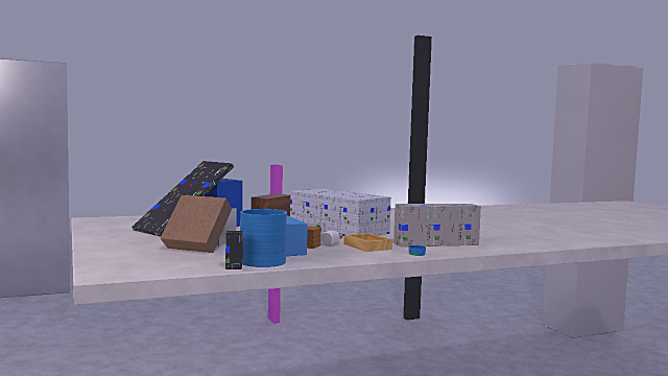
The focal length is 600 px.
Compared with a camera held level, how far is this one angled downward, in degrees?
5 deg
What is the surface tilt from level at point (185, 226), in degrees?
46 deg
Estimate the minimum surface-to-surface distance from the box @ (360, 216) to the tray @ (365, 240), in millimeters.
39 mm
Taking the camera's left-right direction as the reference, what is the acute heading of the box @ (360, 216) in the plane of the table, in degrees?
44 deg
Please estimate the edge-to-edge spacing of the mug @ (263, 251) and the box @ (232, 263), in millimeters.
9 mm
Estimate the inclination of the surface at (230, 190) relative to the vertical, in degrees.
0 deg
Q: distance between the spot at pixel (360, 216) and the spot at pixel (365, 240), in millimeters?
126 mm
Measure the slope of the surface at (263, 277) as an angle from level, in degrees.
88 deg
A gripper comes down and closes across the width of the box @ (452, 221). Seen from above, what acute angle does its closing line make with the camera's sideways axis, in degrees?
75 deg
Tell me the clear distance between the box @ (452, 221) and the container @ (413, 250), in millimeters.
50 mm
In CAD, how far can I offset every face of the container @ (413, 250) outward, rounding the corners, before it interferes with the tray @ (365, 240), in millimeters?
40 mm
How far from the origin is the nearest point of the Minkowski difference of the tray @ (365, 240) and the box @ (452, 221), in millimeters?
31 mm
